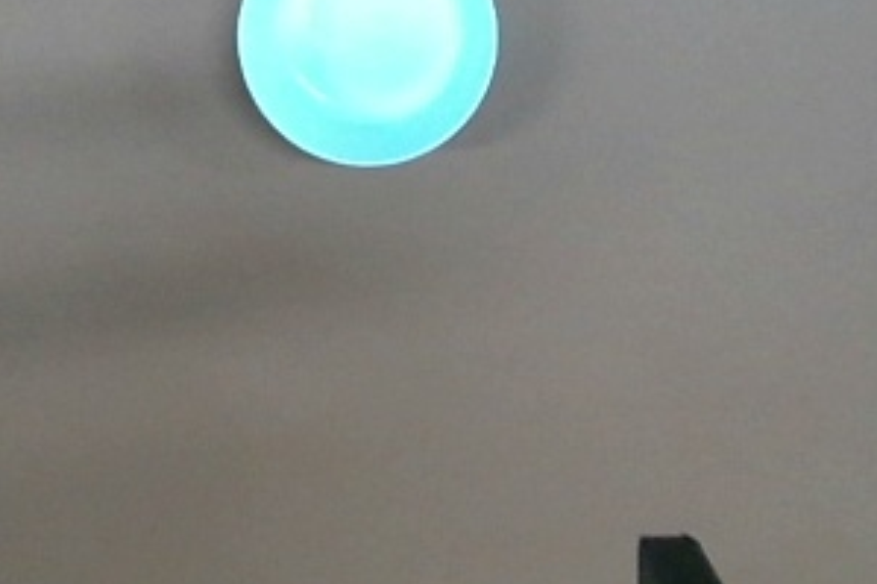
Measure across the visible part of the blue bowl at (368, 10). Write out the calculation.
Real size ~ 12.4 cm
Opposite edges: (239, 36), (497, 36)
Apparent size = 497 - 239 = 258 px
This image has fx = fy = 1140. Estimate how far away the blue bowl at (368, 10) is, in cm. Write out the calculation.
Distance = focal length * real size / apparent size = 1140 * 12.4 / 258 = 54.8 cm
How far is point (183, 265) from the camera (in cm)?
59.7
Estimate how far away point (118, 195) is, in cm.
58.9
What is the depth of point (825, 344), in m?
0.596
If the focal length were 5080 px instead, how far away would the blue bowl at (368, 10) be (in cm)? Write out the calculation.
Distance = focal length * real size / apparent size = 5080 * 12.4 / 258 = 244.2 cm
